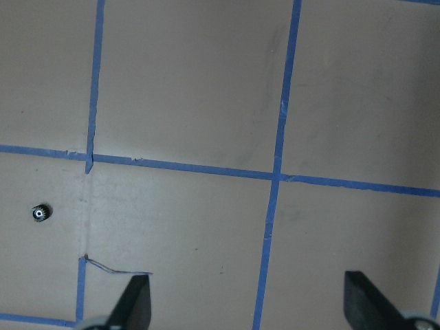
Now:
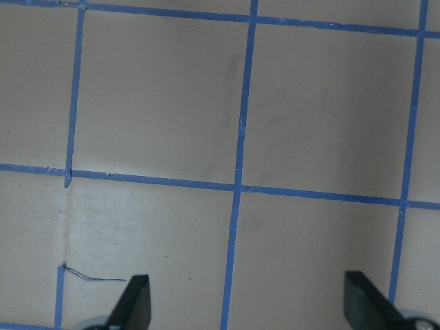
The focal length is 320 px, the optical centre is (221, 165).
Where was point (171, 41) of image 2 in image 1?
[206, 10]
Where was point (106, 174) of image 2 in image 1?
[132, 159]
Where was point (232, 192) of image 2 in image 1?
[269, 181]
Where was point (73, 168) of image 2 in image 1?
[95, 152]
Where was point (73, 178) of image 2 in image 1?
[95, 163]
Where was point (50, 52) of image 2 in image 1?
[68, 21]
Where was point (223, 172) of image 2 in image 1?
[261, 159]
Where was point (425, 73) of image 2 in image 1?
out of view
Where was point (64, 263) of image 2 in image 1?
[85, 254]
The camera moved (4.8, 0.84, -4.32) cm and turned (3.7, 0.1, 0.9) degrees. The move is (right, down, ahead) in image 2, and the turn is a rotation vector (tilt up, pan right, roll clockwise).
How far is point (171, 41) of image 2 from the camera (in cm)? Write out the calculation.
In image 1: (206, 10)
Lens distortion: small
Corrected for the turn = (206, 10) rotated by (-3.7, -0.1, -0.9) degrees = (204, 35)
Shift in x = 204 − 171 = 33 px
Pixels from centre = 204 − 221 = -17 px
Depth = (focal length × move right − pixels from centre × move ahead) ÷ shift = (320 × 4.8 − (-17) × (-4.32)) ÷ 33 = (1536 − 73.44) ÷ 33 = 1462.56 ÷ 33 = 44.3 cm
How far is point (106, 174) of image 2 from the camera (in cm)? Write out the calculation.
In image 1: (132, 159)
Lens distortion: small
Corrected for the turn = (132, 159) rotated by (-3.7, -0.1, -0.9) degrees = (131, 181)
Shift in x = 131 − 106 = 25 px
Pixels from centre = 131 − 221 = -90 px
Depth = (focal length × move right − pixels from centre × move ahead) ÷ shift = (320 × 4.8 − (-90) × (-4.32)) ÷ 25 = (1536 − 388.8) ÷ 25 = 1147.2 ÷ 25 = 45.9 cm
